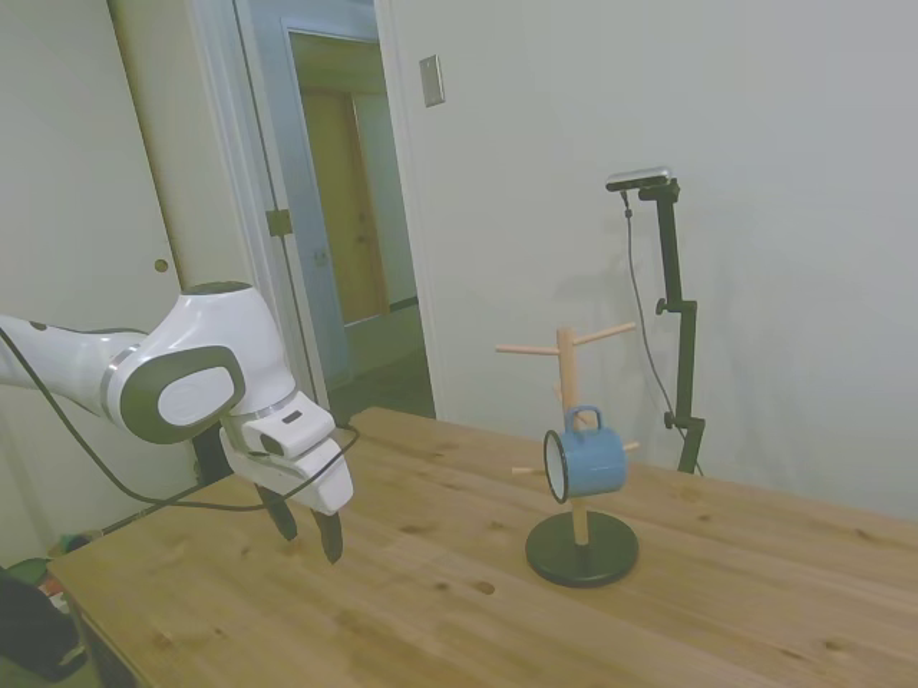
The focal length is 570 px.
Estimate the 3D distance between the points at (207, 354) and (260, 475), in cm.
20.4
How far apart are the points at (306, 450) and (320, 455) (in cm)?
1.6
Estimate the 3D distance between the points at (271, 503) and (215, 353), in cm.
25.6
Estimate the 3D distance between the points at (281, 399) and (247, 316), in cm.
9.9
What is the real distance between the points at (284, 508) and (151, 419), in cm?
26.9
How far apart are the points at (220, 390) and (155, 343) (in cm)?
7.2
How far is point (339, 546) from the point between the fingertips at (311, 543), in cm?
5.1
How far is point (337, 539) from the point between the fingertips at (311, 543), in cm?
5.7
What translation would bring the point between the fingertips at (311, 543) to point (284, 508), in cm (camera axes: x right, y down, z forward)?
-3.7, -4.2, 1.0
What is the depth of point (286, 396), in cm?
61.2
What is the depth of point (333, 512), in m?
0.656
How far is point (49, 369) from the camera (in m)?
0.534
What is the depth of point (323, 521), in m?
0.645
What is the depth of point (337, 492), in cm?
60.3
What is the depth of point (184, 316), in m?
0.541
